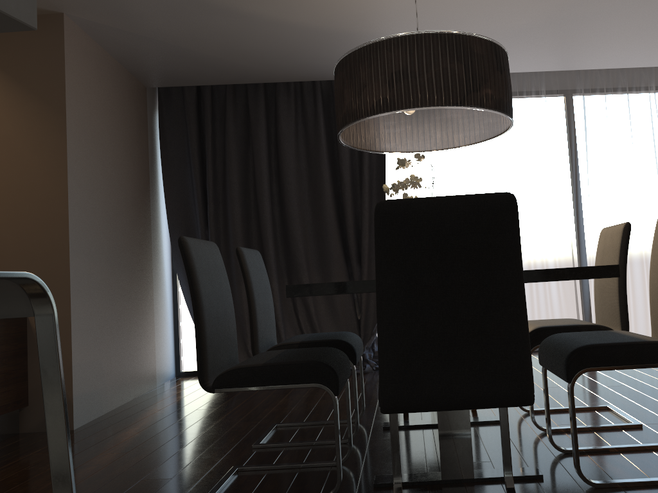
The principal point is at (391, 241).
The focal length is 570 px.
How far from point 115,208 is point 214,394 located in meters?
1.51

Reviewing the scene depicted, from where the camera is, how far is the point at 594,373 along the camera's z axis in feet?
13.1

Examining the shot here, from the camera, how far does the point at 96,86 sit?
3.83 meters

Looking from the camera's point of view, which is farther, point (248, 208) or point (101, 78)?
point (248, 208)

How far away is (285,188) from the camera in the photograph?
5001 millimetres

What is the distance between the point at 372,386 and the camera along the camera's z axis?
4.07 metres

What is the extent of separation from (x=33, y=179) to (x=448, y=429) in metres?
2.89

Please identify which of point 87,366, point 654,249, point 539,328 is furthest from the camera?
point 87,366

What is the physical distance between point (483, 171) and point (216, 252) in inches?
137

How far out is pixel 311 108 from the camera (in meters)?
5.10

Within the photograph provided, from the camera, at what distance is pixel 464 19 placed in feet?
12.7

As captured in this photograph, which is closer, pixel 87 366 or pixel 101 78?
pixel 87 366

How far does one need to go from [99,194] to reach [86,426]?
1.48 m

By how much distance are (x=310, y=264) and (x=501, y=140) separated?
216 cm

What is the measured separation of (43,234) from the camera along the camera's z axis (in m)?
3.36

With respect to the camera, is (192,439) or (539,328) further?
(192,439)

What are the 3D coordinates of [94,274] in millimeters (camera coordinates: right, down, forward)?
(-1913, 217, 3648)

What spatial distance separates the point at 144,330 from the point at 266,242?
1190 mm

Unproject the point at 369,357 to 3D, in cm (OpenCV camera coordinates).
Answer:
(-18, 100, 482)

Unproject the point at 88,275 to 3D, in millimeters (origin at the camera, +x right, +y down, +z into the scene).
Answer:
(-1909, 216, 3562)

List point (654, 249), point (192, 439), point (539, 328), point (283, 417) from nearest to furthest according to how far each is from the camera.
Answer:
1. point (654, 249)
2. point (539, 328)
3. point (192, 439)
4. point (283, 417)

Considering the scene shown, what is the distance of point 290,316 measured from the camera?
4.95 metres

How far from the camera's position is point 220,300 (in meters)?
2.23
